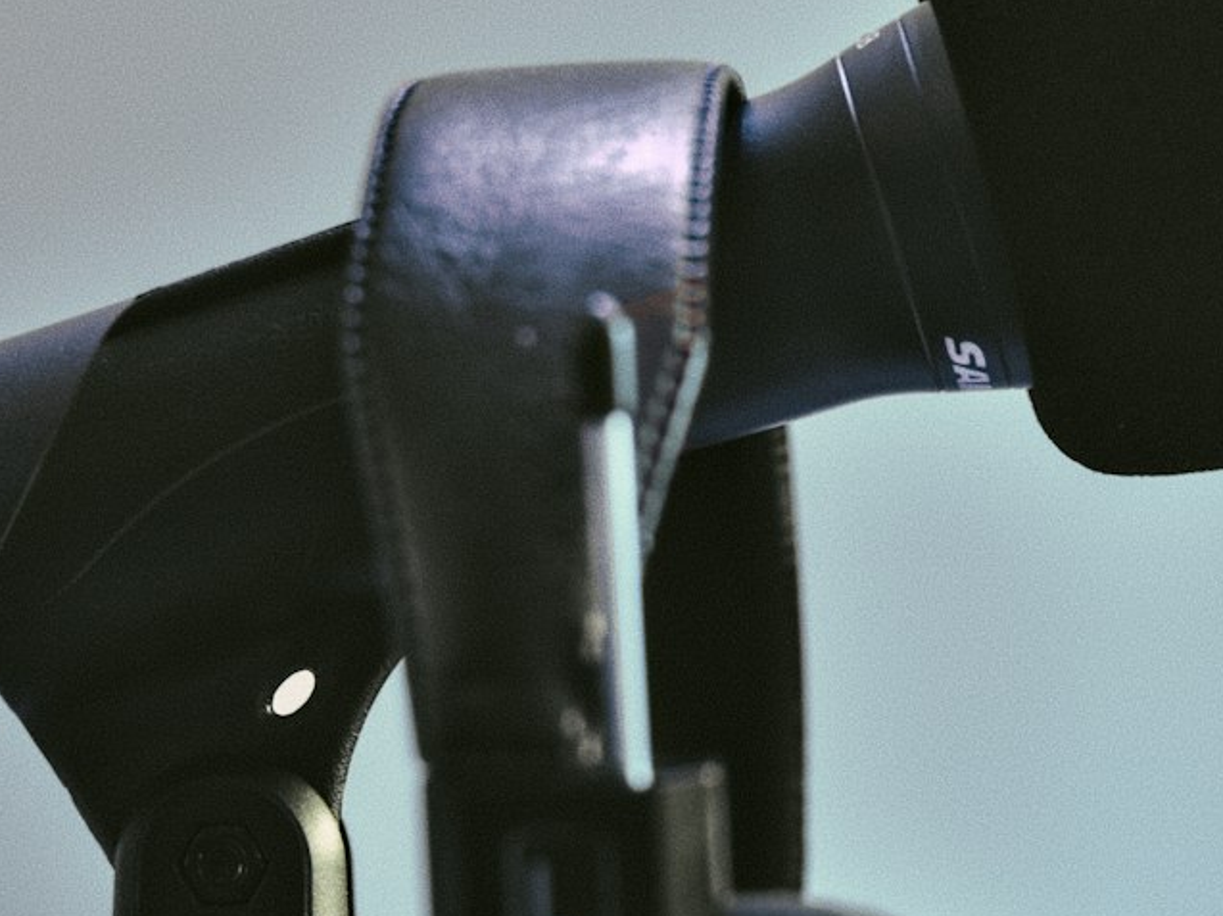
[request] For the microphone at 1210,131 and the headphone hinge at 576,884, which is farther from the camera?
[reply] The microphone.
